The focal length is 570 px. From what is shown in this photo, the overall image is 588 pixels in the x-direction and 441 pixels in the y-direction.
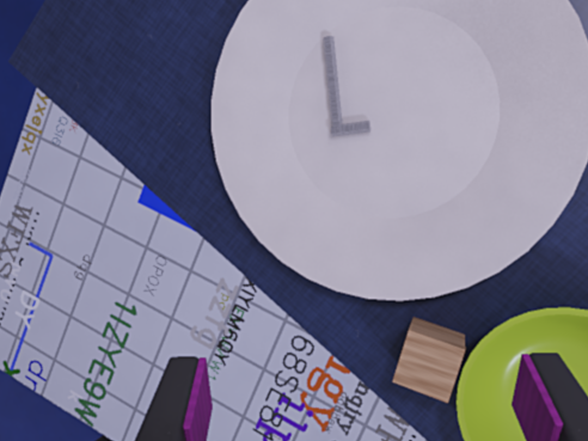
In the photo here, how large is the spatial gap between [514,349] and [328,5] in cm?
20.3

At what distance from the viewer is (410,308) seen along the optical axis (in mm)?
308

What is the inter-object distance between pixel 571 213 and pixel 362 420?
157mm

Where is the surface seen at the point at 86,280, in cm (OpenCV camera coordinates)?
(-13.2, 3.8, 36.6)

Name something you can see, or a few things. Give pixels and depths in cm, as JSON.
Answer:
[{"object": "plate", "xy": [432, 95], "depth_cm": 29.3}, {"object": "cube", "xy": [430, 359], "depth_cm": 28.0}, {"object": "hex key", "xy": [335, 95], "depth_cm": 30.2}]

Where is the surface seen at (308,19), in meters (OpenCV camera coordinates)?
(0.008, -0.108, 0.304)

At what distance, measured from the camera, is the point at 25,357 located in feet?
1.258

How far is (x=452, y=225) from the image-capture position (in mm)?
291

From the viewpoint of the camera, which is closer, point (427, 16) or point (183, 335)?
point (427, 16)

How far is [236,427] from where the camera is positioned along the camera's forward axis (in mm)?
343

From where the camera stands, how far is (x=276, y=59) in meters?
0.310

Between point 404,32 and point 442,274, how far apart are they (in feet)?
0.415

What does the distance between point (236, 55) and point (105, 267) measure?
0.513 ft

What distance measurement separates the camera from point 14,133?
1411 mm

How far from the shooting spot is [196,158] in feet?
1.107

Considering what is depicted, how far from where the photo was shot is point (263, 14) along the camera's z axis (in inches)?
12.05
